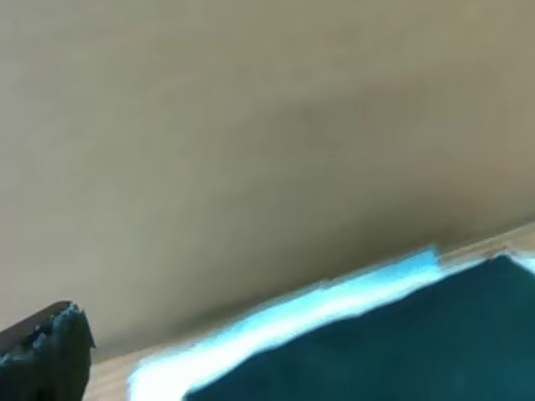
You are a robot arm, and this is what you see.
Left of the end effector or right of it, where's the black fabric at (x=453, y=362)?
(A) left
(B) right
(B) right
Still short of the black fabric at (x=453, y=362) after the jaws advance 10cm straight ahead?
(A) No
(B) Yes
(B) Yes
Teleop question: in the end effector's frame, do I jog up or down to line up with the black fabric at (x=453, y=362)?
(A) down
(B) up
(A) down
